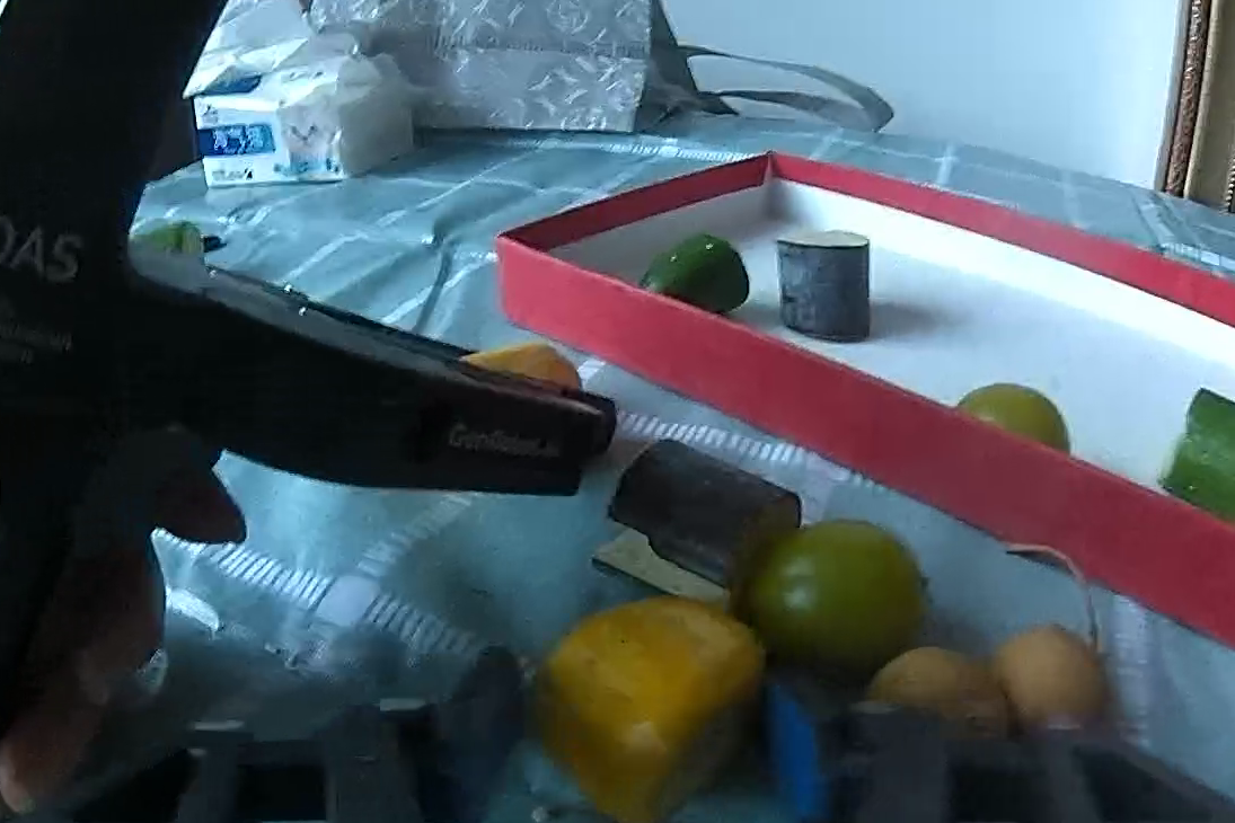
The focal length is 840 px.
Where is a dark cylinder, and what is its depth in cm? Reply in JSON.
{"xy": [822, 264], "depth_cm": 28.8}
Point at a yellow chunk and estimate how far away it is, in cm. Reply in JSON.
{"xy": [646, 696], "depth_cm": 12.0}
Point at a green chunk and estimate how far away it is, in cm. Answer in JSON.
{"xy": [1229, 457], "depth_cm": 19.5}
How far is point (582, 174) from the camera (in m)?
0.496
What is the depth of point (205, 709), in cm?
16.4
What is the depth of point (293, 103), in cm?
48.1
